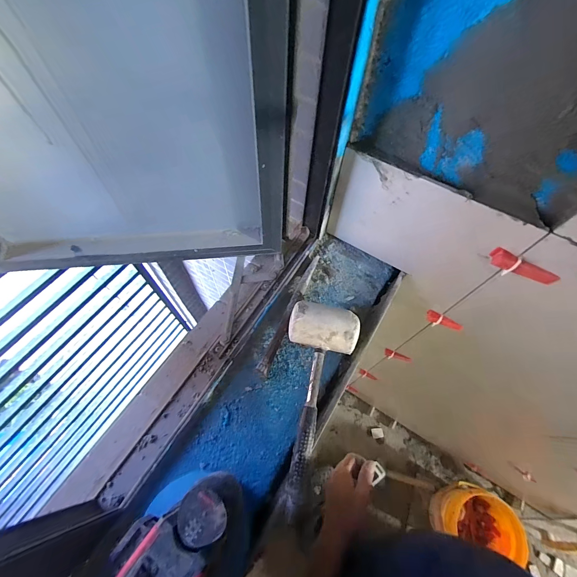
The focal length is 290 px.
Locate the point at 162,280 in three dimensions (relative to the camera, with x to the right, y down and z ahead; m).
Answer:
(-0.626, -0.038, 1.436)

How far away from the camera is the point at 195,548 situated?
246 mm

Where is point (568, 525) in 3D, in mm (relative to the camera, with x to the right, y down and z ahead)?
(1025, 868, 1056)

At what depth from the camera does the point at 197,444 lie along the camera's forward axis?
407 millimetres

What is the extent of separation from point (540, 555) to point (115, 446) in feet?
5.462

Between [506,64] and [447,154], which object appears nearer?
[506,64]

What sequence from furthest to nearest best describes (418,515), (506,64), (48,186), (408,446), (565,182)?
(408,446) → (418,515) → (48,186) → (565,182) → (506,64)

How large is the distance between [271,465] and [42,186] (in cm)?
61.4

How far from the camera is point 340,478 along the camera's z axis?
490mm

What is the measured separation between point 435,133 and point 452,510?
1.252m

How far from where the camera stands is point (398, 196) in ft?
1.407

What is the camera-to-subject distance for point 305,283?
0.521m

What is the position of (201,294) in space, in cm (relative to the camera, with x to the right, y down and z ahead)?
(-46.5, 3.1, 154.0)

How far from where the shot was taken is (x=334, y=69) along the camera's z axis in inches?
13.16

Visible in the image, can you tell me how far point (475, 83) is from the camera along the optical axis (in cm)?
30.3

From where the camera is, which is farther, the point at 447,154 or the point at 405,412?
the point at 405,412

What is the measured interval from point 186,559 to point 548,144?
0.527 m

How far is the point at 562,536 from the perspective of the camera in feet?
3.502

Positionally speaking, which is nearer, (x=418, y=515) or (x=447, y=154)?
(x=447, y=154)

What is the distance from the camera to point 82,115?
1.124ft

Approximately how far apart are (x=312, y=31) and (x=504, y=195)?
0.305m

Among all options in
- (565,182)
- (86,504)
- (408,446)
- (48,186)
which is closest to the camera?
(565,182)

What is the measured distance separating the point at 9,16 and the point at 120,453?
507 millimetres
